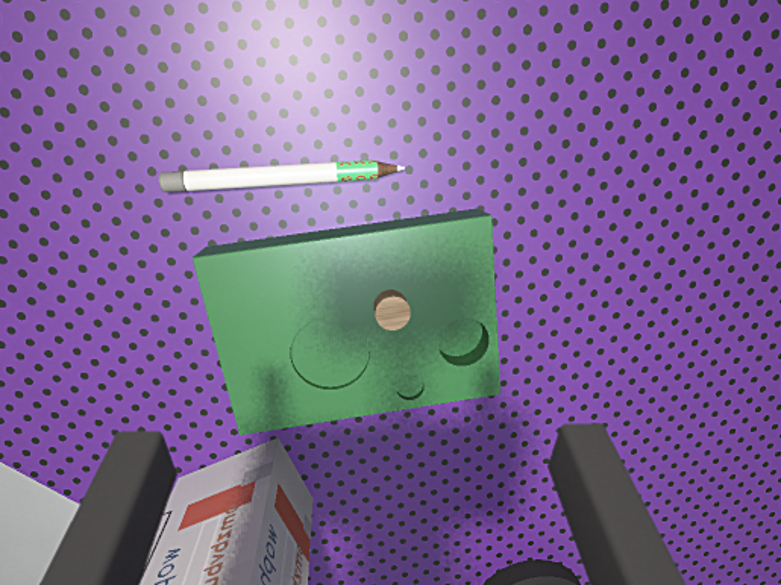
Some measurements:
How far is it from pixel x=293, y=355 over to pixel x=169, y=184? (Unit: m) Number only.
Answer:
0.11
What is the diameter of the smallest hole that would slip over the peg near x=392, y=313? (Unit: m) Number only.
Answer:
0.02
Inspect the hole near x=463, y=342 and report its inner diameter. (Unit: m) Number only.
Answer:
0.03
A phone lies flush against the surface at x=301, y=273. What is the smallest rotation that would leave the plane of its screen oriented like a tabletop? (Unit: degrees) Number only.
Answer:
0
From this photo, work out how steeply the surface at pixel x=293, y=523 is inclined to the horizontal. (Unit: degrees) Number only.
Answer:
90
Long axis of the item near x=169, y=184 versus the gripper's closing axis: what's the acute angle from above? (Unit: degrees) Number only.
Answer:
3
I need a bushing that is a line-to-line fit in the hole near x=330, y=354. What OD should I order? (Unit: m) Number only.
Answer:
0.04
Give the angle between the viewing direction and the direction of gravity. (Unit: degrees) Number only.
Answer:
17
